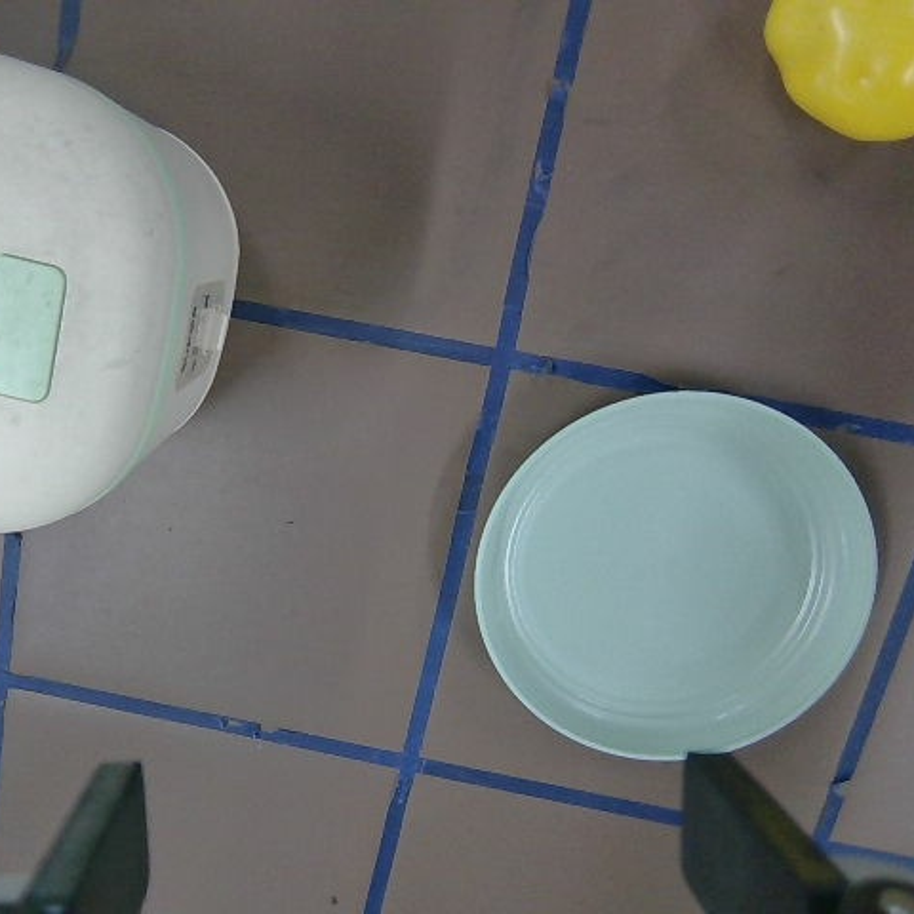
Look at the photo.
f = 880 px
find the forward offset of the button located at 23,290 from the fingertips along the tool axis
Approx. 130 mm.
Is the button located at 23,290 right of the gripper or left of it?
Left!
